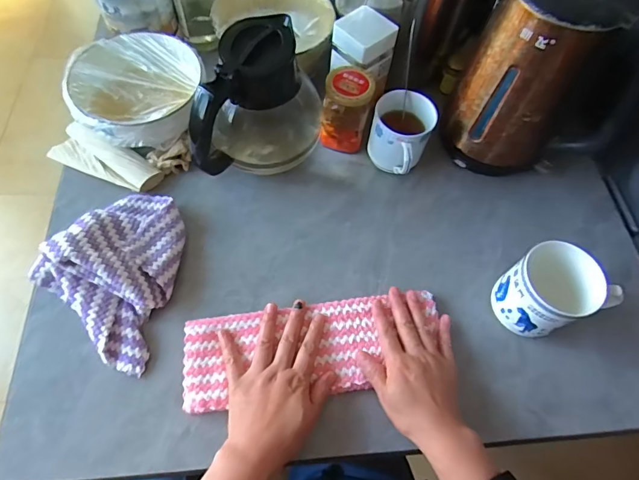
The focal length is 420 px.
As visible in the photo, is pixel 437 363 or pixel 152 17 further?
pixel 152 17

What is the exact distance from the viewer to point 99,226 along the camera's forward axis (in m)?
0.492

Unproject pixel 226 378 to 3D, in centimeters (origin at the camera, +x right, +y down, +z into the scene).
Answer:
(-10.0, 15.0, 45.5)

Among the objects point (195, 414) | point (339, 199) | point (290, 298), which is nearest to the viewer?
point (195, 414)

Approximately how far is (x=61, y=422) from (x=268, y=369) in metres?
0.223

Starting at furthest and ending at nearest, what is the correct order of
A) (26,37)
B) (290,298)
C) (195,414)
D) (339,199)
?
1. (26,37)
2. (339,199)
3. (290,298)
4. (195,414)

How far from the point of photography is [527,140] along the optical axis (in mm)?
541

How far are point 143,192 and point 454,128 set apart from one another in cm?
43.5

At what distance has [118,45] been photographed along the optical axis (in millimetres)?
590

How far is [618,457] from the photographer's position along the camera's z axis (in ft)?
3.098

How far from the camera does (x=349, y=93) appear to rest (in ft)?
1.742

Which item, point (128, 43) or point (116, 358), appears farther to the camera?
point (128, 43)

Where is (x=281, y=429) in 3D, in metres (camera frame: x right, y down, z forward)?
(-0.037, 0.181, 0.403)

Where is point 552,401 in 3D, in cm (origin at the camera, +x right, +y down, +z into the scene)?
(26.1, 18.1, 47.1)

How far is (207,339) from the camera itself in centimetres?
47.2

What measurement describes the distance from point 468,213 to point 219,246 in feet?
1.125

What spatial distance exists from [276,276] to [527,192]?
380 millimetres

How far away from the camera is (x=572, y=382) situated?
0.488m

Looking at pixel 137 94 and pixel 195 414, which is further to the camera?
pixel 137 94

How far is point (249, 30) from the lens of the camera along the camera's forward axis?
483 millimetres

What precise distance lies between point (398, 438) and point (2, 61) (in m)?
1.860

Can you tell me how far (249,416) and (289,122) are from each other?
1.162 ft

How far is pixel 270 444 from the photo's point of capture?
392 millimetres
